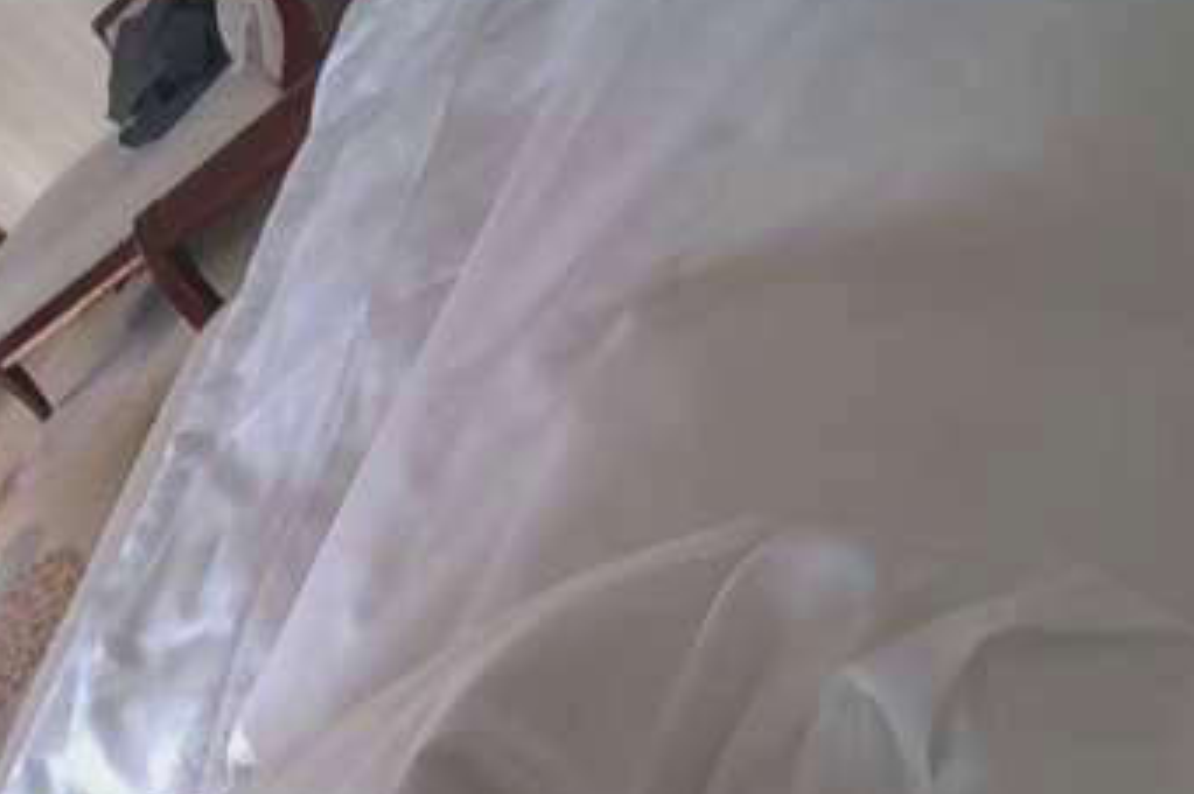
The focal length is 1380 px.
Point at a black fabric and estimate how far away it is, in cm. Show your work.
Pixel: (169, 54)
Opposite edges: (109, 116), (213, 3)
Span in the image = √((213 - 109)² + (116 - 3)²) = 154 px
Physical span ≈ 39.8 cm
Distance from the camera = focal length × physical span / span in the image = 1380 × 39.8 / 154 = 356.6 cm
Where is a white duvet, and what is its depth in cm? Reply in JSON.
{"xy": [898, 369], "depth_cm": 33.3}
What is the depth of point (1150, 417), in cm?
27.6
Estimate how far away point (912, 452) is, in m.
0.313
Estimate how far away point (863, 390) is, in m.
0.337
